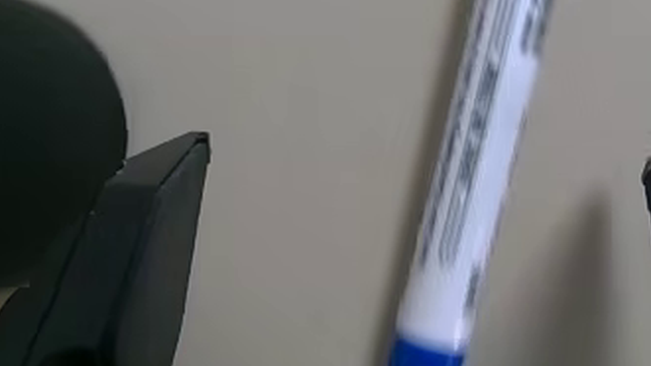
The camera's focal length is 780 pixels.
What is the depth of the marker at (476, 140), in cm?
13.9
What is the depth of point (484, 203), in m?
0.143
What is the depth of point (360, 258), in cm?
15.8
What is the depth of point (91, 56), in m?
0.167
